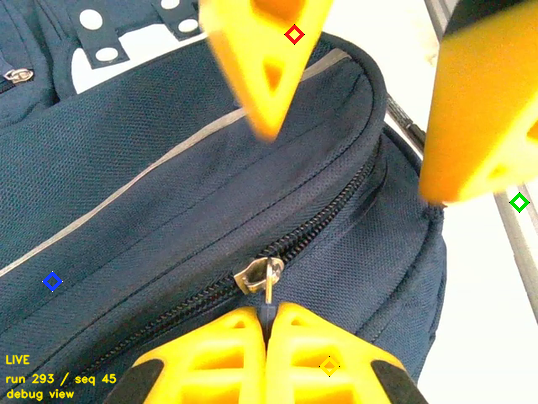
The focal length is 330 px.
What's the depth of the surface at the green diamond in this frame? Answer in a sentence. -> That's 26.4 centimetres.
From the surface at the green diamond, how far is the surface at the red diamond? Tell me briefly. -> Just about 28.4 centimetres.
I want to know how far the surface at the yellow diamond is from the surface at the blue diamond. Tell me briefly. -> About 10.5 centimetres apart.
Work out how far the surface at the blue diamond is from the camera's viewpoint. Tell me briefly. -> Looks like 12.1 centimetres.
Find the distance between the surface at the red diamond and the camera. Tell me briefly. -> 6.7 centimetres from the camera.
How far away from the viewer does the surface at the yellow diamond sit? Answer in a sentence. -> It's about 7.3 centimetres away.
